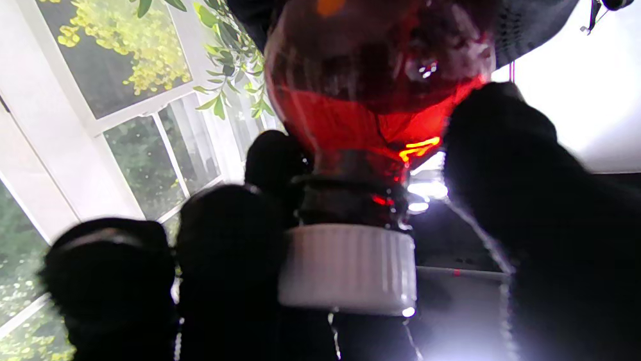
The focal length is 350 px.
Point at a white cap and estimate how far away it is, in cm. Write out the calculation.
Position in the image: (350, 268)
Edges: (345, 311), (353, 225)
Apparent span = sqrt((353 - 345)^2 + (311 - 225)^2) = 86 px
Real span ≈ 1.8 cm
Depth = focal length * real span / apparent span = 350 * 1.8 / 86 = 7.3 cm
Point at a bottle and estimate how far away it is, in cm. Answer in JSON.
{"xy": [381, 44], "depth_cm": 7.8}
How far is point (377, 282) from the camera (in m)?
0.07
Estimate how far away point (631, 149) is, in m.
2.01
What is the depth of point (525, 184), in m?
0.06
